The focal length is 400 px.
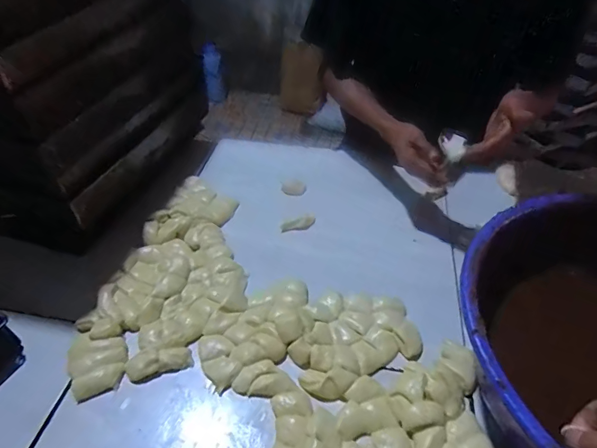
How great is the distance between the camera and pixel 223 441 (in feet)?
1.539

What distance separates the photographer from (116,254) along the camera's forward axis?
2.529 feet

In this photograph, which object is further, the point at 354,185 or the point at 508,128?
the point at 354,185

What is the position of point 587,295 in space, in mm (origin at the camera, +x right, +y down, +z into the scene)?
(470, 116, 649)

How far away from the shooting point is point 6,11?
542 millimetres

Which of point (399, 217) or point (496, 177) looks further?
point (496, 177)

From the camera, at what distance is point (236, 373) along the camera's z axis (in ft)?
1.681

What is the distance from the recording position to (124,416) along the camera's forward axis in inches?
19.08

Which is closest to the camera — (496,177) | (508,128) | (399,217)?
(508,128)

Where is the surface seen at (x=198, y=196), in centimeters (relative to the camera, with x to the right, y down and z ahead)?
(-19.0, -5.2, 76.2)

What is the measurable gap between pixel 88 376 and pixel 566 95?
7.263 ft

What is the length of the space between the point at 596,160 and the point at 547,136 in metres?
0.391

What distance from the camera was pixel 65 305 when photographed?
725 millimetres

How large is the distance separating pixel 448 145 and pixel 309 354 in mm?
353

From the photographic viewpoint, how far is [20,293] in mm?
644

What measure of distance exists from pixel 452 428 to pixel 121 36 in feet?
2.401

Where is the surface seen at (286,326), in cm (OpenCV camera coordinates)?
(-1.7, 13.9, 54.1)

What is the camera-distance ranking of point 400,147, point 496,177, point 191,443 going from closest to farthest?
point 191,443, point 400,147, point 496,177

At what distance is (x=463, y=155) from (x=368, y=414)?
370 mm

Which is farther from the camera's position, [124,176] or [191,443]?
[124,176]

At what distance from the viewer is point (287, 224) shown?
2.367ft

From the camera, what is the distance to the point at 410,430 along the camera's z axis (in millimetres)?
464

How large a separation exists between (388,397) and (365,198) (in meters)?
0.370
